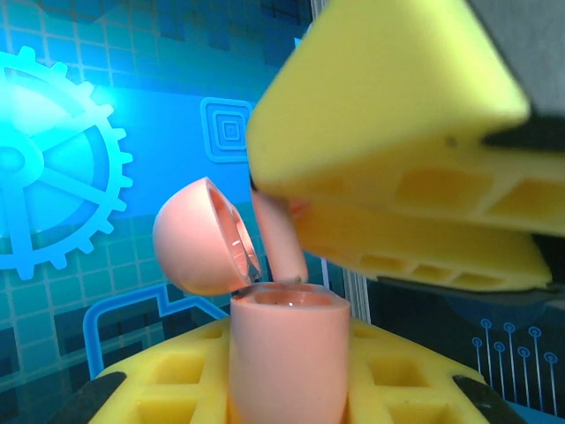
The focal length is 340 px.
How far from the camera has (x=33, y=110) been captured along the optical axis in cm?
43.0

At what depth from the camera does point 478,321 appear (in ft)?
2.061

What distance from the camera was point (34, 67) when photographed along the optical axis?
0.435 m

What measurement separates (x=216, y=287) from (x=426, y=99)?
0.062m

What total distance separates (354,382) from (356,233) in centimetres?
3.0

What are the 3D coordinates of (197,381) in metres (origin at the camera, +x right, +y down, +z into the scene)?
(-0.017, 0.034, 0.068)

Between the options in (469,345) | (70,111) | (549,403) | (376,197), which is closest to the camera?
(376,197)

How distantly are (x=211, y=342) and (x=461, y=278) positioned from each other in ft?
0.195

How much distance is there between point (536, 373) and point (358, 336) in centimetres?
68.7

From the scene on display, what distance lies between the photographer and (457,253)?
0.072m

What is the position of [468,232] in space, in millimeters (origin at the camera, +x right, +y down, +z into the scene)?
(40, 5, 74)

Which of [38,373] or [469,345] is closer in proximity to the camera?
[38,373]

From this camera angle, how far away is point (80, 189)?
0.460m

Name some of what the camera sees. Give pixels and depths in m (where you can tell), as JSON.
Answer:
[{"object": "domed lid", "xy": [199, 238]}, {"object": "pink case", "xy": [287, 362], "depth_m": 0.050}]

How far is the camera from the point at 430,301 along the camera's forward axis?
0.693 meters

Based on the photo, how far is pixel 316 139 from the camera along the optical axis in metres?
0.046

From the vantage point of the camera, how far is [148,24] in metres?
0.538

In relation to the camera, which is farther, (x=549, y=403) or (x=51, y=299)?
(x=549, y=403)
